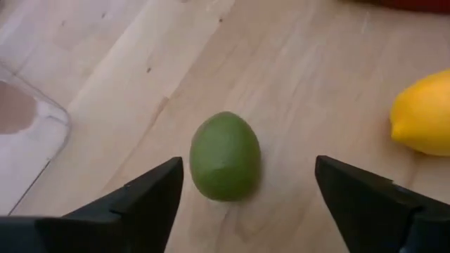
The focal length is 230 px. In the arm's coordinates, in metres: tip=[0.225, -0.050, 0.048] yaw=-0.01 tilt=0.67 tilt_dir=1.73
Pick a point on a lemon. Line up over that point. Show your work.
Lemon: at (420, 107)
Where the gripper would land: (250, 176)
Offset right in the picture ≈ 0.099 m
Offset up in the picture ≈ 0.035 m
Picture right, in the arm's axes = (cos(yaw), sin(yaw)) = (cos(-0.01), sin(-0.01)) = (1.000, -0.010)
Picture up, in the arm's axes = (-sin(yaw), cos(yaw)) = (0.010, 1.000)
Move = offset right × picture right + offset up × picture up = 0.099 × (1.000, -0.010) + 0.035 × (0.010, 1.000) = (0.099, 0.034) m
Goal = tip + move = (0.225, -0.050) + (0.099, 0.034) = (0.324, -0.016) m
Distance to move = √(0.099² + 0.034²) = 0.105 m
Lined up before moving (within 0.02 m)? 0.105 ≥ 0.02, so no
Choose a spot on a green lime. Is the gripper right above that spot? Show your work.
Green lime: at (226, 152)
Where the gripper would land: (250, 176)
Offset right in the picture ≈ -0.014 m
Offset up in the picture ≈ 0.013 m
Picture right, in the arm's axes = (cos(yaw), sin(yaw)) = (cos(-0.01), sin(-0.01)) = (1.000, -0.010)
Picture up, in the arm's axes = (-sin(yaw), cos(yaw)) = (0.010, 1.000)
Move = offset right × picture right + offset up × picture up = -0.014 × (1.000, -0.010) + 0.013 × (0.010, 1.000) = (-0.014, 0.013) m
Goal = tip + move = (0.225, -0.050) + (-0.014, 0.013) = (0.211, -0.037) m
Distance to move = √((-0.014)² + 0.013²) = 0.019 m
Lined up (within 0.02 m)? 0.019 < 0.02, so yes
